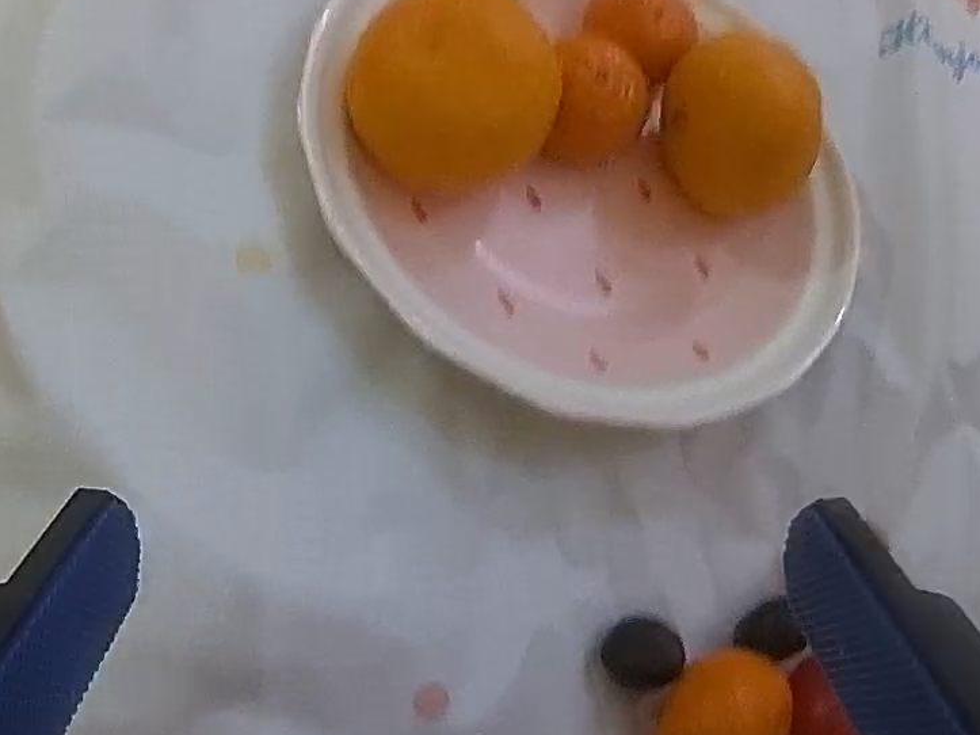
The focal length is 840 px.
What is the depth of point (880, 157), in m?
0.310
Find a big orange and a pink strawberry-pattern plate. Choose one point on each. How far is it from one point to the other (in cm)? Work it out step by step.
Big orange: pixel (450, 90), depth ≈ 22.5 cm
Pink strawberry-pattern plate: pixel (586, 292), depth ≈ 26.6 cm
Gap in the image plane ≈ 7.1 cm
Depth gap = 26.6 - 22.5 = 4.1 cm
Distance = sqrt(gap in the image plane^2 + depth gap^2) = sqrt(7.1^2 + 4.1^2) = 8.2 cm
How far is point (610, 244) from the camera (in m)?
0.277
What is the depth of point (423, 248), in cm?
25.3
